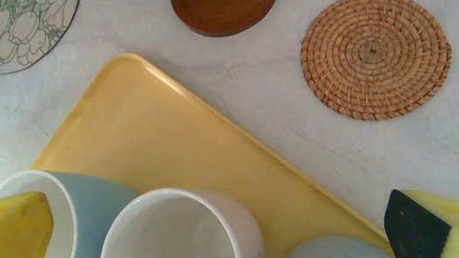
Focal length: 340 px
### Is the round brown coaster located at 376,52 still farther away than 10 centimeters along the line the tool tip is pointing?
yes

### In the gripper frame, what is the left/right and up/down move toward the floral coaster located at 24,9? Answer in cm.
24.2 centimeters left / 3.6 centimeters down

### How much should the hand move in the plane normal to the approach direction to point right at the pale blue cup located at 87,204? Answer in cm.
8.1 centimeters left / 9.1 centimeters down

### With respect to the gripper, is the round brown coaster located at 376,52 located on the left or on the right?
right

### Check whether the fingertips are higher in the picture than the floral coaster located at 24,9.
no

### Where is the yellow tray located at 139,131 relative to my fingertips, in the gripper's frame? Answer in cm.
7.1 centimeters left / 11.2 centimeters down / 19.7 centimeters forward

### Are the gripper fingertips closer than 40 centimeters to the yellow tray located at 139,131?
yes

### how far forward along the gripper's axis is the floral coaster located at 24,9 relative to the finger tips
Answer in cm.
35.6 centimeters

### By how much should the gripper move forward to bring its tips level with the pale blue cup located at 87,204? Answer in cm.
8.8 centimeters

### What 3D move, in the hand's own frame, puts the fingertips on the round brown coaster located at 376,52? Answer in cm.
12.6 centimeters right / 2.6 centimeters down / 18.2 centimeters forward

